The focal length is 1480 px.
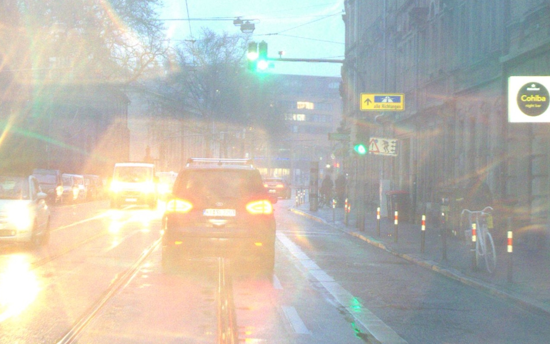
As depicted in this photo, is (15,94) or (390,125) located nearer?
(390,125)

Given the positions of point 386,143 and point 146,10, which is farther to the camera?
point 146,10

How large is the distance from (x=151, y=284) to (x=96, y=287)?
2802mm

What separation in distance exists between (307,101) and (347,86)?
132 centimetres

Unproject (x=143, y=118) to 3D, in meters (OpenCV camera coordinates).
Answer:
(-2.04, -0.83, 22.85)

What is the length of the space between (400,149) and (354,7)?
7.43m

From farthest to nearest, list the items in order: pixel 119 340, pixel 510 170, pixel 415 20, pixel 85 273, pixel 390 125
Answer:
1. pixel 390 125
2. pixel 415 20
3. pixel 510 170
4. pixel 85 273
5. pixel 119 340

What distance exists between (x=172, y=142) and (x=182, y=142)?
214 millimetres

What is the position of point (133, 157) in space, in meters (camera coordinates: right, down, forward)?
(-2.20, -0.23, 22.97)

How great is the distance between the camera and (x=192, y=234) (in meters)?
22.9

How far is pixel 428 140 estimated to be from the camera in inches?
1985

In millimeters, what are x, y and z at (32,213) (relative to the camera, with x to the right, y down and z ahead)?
(-4731, 799, 28729)

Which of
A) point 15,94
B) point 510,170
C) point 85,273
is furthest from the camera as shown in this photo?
point 15,94

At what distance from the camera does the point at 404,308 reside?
4515 cm

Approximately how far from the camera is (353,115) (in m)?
45.4

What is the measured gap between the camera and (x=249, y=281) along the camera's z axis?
23139 millimetres

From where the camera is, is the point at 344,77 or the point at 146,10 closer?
the point at 344,77

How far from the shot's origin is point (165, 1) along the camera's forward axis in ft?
214

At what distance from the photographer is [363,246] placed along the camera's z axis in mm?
45272

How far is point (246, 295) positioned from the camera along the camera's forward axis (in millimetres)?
22856

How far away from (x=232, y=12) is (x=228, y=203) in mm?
22597

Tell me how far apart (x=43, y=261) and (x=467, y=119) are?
1960 cm

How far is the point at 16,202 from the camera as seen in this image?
28905 millimetres
